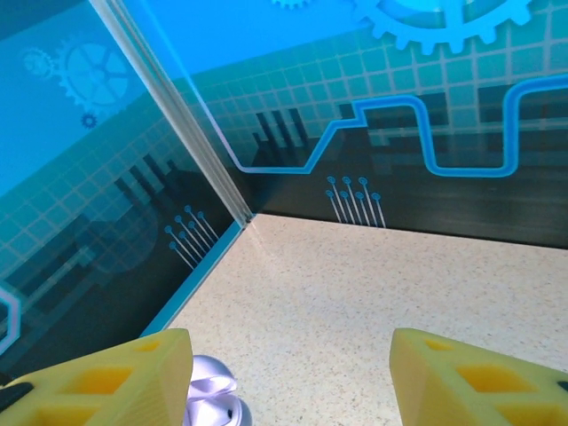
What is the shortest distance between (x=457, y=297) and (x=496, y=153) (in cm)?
23.6

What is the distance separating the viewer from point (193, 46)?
26.84 inches

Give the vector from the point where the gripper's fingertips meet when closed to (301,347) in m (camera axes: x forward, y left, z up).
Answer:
(0.524, -0.027, -0.198)

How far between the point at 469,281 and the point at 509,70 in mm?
331

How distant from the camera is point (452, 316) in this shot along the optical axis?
0.549 meters

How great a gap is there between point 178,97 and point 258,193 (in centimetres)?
30.6

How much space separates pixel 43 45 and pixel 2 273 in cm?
41.8

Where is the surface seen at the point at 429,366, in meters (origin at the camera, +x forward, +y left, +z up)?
(0.069, -0.029, -0.030)

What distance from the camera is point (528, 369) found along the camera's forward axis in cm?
6.7

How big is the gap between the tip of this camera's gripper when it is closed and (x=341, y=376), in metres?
0.514

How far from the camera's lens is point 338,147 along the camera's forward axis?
0.668 m

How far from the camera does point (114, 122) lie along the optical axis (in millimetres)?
736

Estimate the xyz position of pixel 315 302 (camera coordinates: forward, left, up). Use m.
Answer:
(0.677, -0.059, -0.167)

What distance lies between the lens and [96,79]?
69.8cm

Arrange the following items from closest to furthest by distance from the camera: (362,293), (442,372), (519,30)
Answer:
(442,372) < (519,30) < (362,293)

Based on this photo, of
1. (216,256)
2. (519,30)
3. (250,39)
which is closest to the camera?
(519,30)

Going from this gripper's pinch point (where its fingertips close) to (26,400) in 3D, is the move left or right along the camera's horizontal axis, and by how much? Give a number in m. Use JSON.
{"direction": "left", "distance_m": 0.046}

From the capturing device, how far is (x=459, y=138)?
524 mm

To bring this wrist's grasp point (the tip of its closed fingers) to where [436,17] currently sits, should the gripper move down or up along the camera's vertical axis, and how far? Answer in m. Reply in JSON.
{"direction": "up", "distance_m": 0.284}

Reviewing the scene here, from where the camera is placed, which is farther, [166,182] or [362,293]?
[166,182]

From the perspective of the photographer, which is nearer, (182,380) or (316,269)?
(182,380)

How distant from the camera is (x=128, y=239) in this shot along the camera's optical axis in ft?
2.565

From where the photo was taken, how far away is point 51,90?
2.107 feet

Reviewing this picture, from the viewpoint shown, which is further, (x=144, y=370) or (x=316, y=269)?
(x=316, y=269)

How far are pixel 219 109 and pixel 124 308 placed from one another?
501 mm

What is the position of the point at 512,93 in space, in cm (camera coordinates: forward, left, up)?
(44.4, -29.4, 15.9)

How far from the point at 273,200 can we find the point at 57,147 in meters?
0.487
